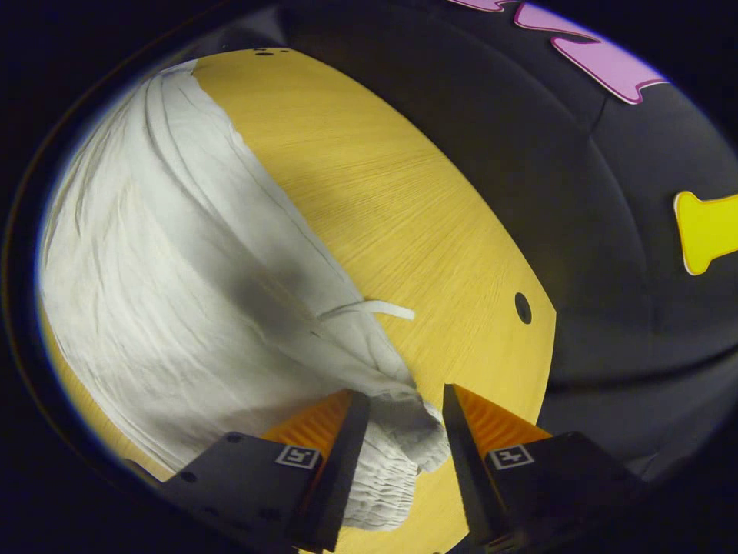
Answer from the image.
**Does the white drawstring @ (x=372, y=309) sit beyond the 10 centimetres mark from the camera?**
yes

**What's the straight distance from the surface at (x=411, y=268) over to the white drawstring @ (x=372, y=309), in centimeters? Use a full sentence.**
The straight-line distance between the surface at (x=411, y=268) and the white drawstring @ (x=372, y=309) is 6.4 centimetres.

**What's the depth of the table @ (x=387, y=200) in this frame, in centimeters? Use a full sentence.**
The table @ (x=387, y=200) lies at roughly 22.6 centimetres from the camera.

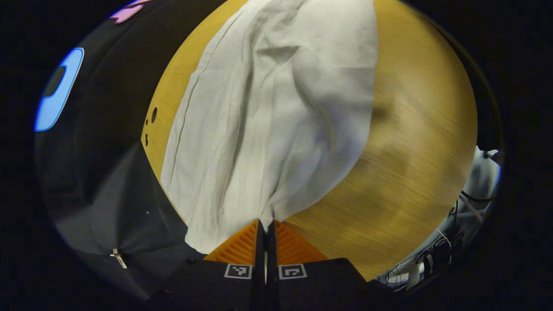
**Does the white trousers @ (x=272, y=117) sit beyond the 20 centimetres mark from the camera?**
no

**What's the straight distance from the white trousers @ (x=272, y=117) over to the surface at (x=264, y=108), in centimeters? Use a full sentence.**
The straight-line distance between the white trousers @ (x=272, y=117) and the surface at (x=264, y=108) is 2.1 centimetres.

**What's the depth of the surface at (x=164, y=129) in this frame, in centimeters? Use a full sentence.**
The surface at (x=164, y=129) lies at roughly 30.6 centimetres from the camera.

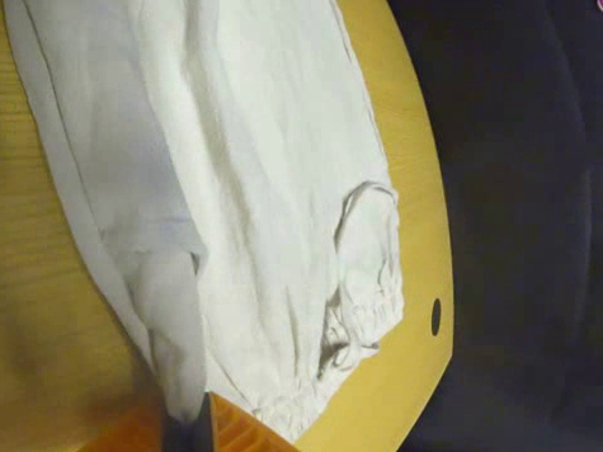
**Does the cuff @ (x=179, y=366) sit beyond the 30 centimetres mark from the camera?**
no

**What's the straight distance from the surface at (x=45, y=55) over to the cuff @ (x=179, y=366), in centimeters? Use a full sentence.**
The straight-line distance between the surface at (x=45, y=55) and the cuff @ (x=179, y=366) is 13.7 centimetres.

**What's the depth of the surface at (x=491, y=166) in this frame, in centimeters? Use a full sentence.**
The surface at (x=491, y=166) lies at roughly 56.7 centimetres from the camera.

